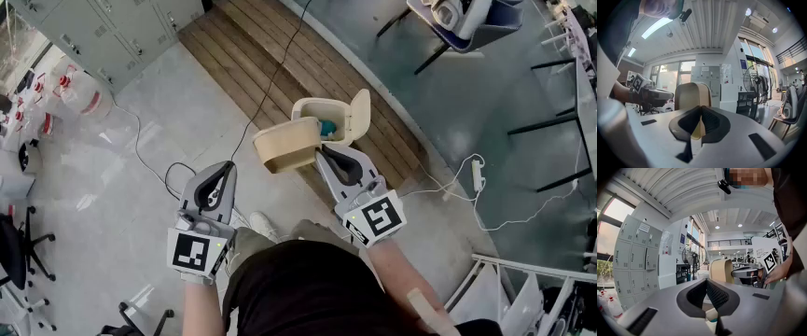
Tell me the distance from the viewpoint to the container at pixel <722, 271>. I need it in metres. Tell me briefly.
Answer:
Roughly 0.14 m from the viewpoint.
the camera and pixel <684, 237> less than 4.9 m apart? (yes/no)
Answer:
yes
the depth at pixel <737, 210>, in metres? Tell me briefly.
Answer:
3.34 m.
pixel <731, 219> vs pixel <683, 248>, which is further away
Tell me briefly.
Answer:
Pixel <731, 219>.
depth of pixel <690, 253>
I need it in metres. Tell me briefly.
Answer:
2.92 m or so.
